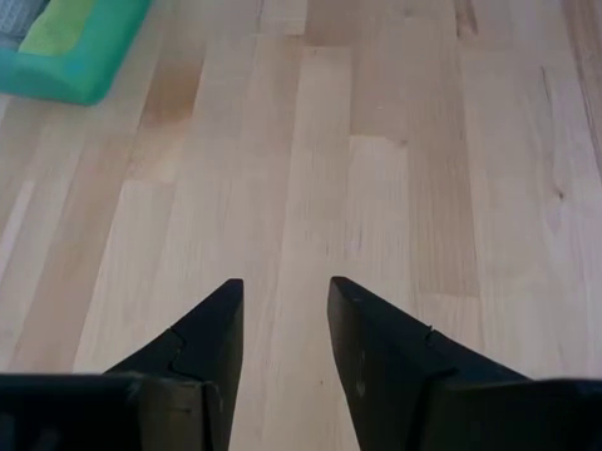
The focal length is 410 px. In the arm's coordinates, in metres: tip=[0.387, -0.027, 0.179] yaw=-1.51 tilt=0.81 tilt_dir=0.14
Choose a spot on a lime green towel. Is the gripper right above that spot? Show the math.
Lime green towel: pixel (57, 30)
Spot straight below the gripper: (288, 379)
Offset right in the image ≈ -0.198 m
Offset up in the image ≈ 0.301 m
Image right, in the arm's axes = (cos(yaw), sin(yaw)) = (cos(-1.51), sin(-1.51)) = (0.061, -0.998)
Image up, in the arm's axes = (-sin(yaw), cos(yaw)) = (0.998, 0.061)
Move = offset right * image right + offset up * image up = -0.198 * (0.061, -0.998) + 0.301 * (0.998, 0.061) = (0.288, 0.216) m
Goal = tip + move = (0.387, -0.027) + (0.288, 0.216) = (0.675, 0.189) m
Length of the move = sqrt(0.288^2 + 0.216^2) = 0.360 m
Lined up (within 0.02 m)? 0.360 >= 0.02, so no
